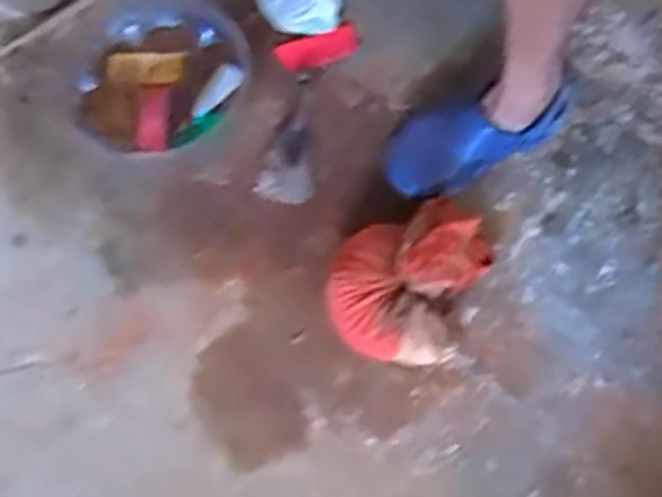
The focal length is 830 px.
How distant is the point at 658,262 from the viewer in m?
1.056

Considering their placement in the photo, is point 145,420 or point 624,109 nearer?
point 145,420

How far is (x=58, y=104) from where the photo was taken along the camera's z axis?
1045 mm

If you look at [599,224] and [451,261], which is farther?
[599,224]

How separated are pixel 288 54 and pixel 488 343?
461 millimetres

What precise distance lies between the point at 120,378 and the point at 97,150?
29.0 cm

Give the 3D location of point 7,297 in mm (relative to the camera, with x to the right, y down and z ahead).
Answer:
(-409, 62, 1032)

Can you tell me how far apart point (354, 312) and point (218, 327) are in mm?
182

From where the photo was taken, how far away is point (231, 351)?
40.07 inches

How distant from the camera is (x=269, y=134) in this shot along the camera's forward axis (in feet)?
3.626

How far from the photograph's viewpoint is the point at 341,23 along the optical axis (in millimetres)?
1139

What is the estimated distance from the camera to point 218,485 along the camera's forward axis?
38.55 inches

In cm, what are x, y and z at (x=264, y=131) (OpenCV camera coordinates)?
(-8.9, -15.7, 109.6)

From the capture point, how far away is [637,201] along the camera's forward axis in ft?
3.542

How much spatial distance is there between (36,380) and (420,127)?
57.7 cm

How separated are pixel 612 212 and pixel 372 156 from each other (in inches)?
12.48

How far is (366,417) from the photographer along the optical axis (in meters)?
1.001

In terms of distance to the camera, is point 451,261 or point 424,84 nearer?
point 451,261

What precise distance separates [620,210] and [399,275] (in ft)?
1.056

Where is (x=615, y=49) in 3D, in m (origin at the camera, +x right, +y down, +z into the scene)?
(0.388, -0.273, 1.133)

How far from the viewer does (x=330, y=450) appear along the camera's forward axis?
99.3 centimetres
